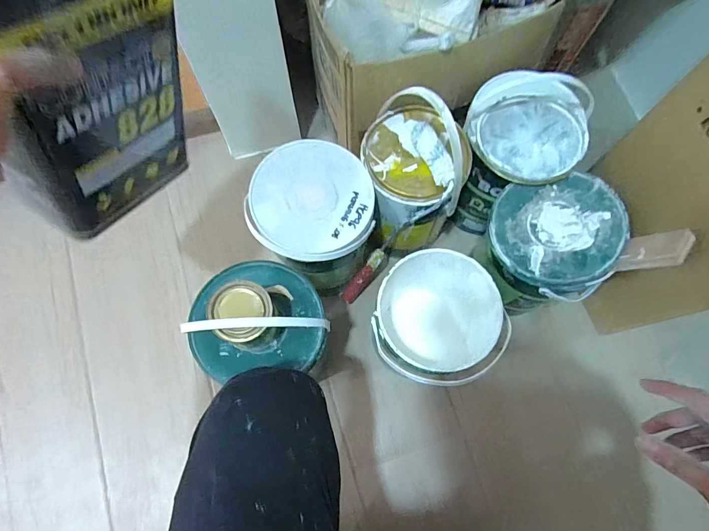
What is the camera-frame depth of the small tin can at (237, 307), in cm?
45.8
